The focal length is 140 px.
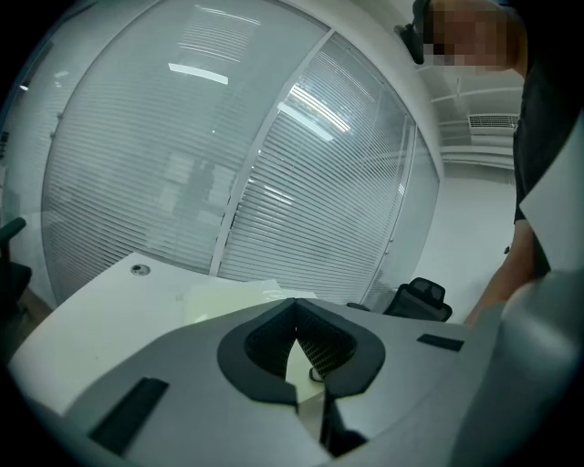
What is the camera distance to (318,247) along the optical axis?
658 millimetres

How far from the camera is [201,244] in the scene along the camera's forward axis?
0.447 m

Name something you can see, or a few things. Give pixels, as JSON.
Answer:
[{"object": "black office chair", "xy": [419, 296]}, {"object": "table", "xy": [92, 315]}, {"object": "flat sheet", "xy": [233, 295]}]

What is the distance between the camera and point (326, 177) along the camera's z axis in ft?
1.916

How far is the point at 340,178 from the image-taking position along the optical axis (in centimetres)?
61.5

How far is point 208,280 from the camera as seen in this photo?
0.427 m

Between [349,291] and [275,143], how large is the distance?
93.8 centimetres

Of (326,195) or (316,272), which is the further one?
(316,272)

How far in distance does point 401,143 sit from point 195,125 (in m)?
1.259

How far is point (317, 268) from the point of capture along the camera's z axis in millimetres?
685

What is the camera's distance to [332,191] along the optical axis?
0.616 metres

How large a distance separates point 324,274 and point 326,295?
0.158 m

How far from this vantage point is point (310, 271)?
2.207ft

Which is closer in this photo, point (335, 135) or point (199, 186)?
point (199, 186)

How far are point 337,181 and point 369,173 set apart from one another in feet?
0.813

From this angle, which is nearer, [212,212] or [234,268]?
[212,212]

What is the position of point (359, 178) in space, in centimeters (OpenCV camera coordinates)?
(35.4, -29.3, 66.3)

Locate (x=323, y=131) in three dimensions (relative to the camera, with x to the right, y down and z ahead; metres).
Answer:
(0.134, -0.453, 0.525)
